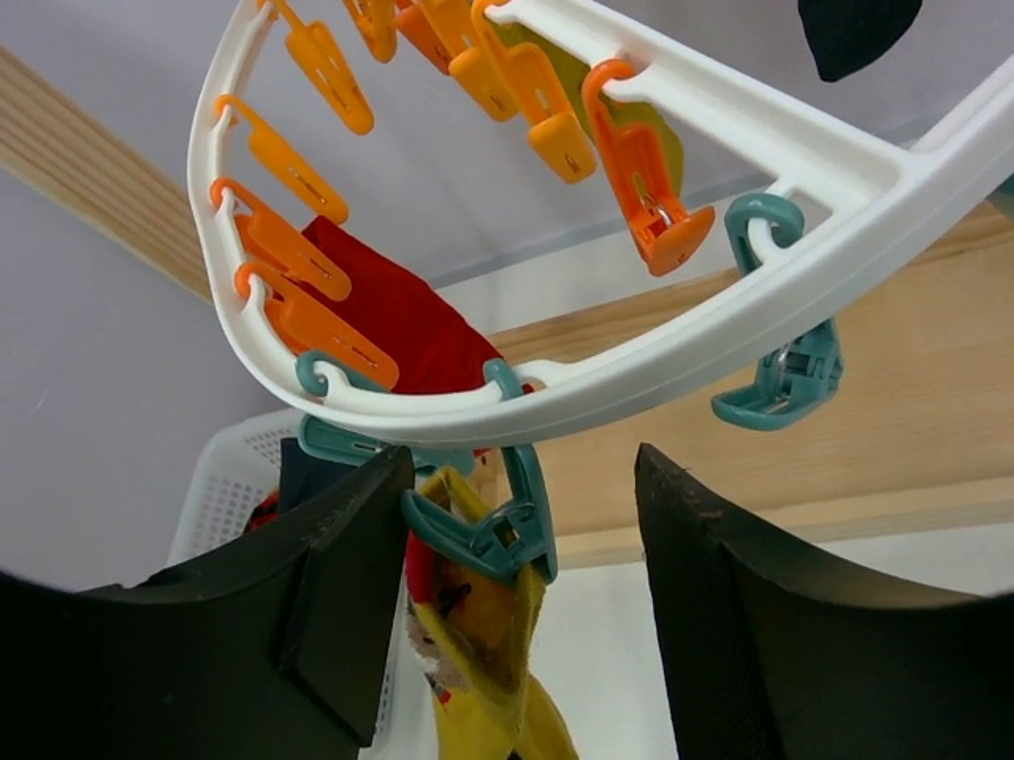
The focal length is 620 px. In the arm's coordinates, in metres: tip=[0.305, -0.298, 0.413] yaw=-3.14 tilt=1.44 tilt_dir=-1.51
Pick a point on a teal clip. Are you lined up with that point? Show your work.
Teal clip: at (512, 537)
Going straight down, the gripper lands at: (519, 460)
Offset right in the picture: about -0.003 m
Offset up in the picture: about -0.018 m
Picture right, in the arm's axes = (cos(yaw), sin(yaw)) = (cos(-3.14), sin(-3.14)) = (-1.000, -0.002)
Picture up, in the arm's axes = (-sin(yaw), cos(yaw)) = (0.002, -1.000)
Move = offset right * picture right + offset up * picture up = -0.003 * (-1.000, -0.002) + (-0.018) * (0.002, -1.000) = (0.003, 0.018) m
Goal = tip + move = (0.305, -0.298) + (0.003, 0.018) = (0.308, -0.280) m
Distance to move = sqrt(0.003^2 + 0.018^2) = 0.018 m
Lined up (within 0.02 m)? 0.018 < 0.02, so yes
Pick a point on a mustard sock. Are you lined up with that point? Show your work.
Mustard sock: at (469, 621)
Going straight down, the gripper lands at: (519, 460)
Offset right in the picture: about -0.019 m
Offset up in the picture: about -0.034 m
Picture right, in the arm's axes = (cos(yaw), sin(yaw)) = (cos(-3.14), sin(-3.14)) = (-1.000, -0.002)
Picture up, in the arm's axes = (-sin(yaw), cos(yaw)) = (0.002, -1.000)
Move = offset right * picture right + offset up * picture up = -0.019 * (-1.000, -0.002) + (-0.034) * (0.002, -1.000) = (0.019, 0.034) m
Goal = tip + move = (0.305, -0.298) + (0.019, 0.034) = (0.324, -0.264) m
Distance to move = sqrt(0.019^2 + 0.034^2) = 0.039 m
Lined up (within 0.02 m)? 0.039 >= 0.02, so no
